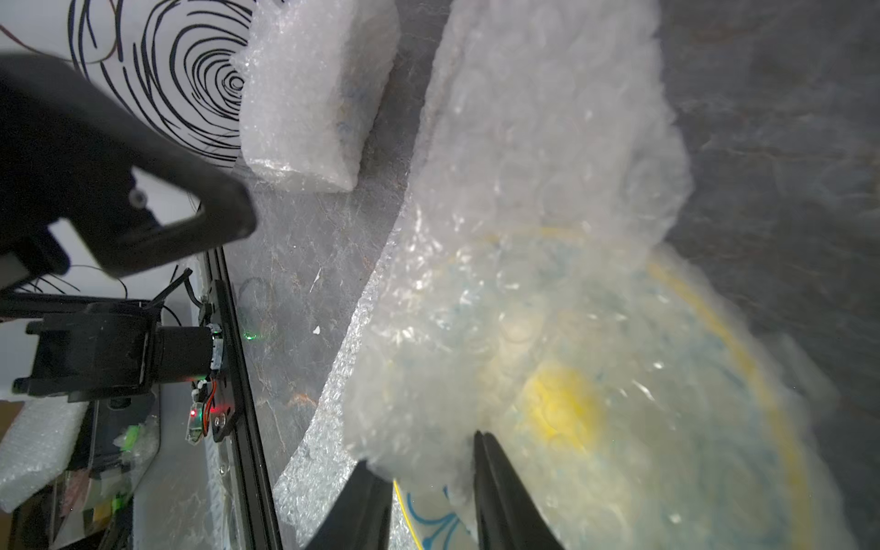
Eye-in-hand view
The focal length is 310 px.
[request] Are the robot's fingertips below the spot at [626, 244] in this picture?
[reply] yes
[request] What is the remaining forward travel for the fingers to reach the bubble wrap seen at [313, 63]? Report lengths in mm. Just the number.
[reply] 169
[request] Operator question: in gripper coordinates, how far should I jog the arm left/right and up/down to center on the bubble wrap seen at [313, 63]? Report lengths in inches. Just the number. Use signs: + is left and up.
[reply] 3.1, 4.4
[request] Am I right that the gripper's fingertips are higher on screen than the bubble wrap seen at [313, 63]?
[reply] no
